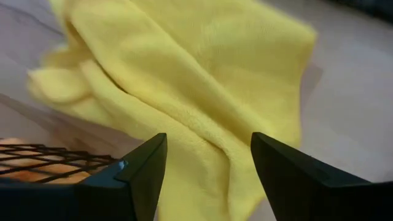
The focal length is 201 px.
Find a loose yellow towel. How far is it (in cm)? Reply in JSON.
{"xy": [203, 73], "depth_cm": 17.6}
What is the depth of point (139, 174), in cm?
6.5
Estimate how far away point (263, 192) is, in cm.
18.1
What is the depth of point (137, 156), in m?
0.076
